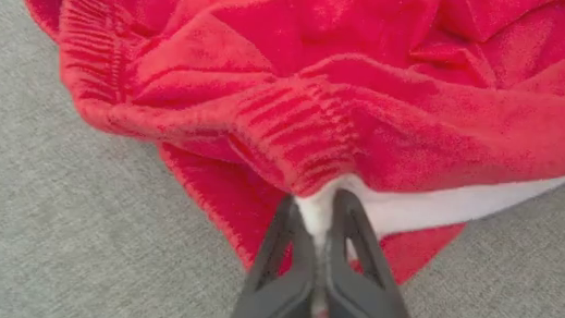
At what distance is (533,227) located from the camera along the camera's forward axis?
0.18m

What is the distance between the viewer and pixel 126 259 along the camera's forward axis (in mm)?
167

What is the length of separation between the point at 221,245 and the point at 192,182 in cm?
2.2

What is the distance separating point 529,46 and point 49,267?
7.78 inches

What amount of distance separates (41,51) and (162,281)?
0.12 metres

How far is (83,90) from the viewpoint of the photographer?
0.548ft

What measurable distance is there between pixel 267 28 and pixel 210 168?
0.06 metres

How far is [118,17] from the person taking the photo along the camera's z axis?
0.20 m

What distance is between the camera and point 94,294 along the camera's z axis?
161 millimetres

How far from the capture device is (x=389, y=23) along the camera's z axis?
7.77 inches

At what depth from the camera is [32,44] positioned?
0.23 meters

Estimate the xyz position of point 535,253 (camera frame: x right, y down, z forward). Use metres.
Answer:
(0.086, 0.032, 0.173)

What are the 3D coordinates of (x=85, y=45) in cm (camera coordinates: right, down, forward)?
(-6.3, -3.7, 17.9)

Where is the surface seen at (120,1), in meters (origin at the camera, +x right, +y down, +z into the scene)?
(-0.058, -0.057, 0.200)

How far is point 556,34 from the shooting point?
0.735 ft

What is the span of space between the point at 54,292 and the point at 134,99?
0.06 m

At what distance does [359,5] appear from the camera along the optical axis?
19.4cm
